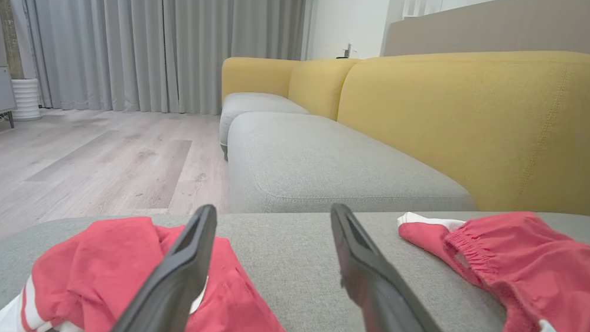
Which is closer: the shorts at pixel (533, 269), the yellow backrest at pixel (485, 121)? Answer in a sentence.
The shorts at pixel (533, 269) and the yellow backrest at pixel (485, 121) differ in depth, and the closer of them is the shorts.

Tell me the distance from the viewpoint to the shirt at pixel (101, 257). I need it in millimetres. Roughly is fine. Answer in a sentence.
From the lens, the shirt at pixel (101, 257) is about 201 millimetres away.

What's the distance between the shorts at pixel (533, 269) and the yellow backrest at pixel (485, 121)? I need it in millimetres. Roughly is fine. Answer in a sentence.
The straight-line distance between the shorts at pixel (533, 269) and the yellow backrest at pixel (485, 121) is 615 millimetres.

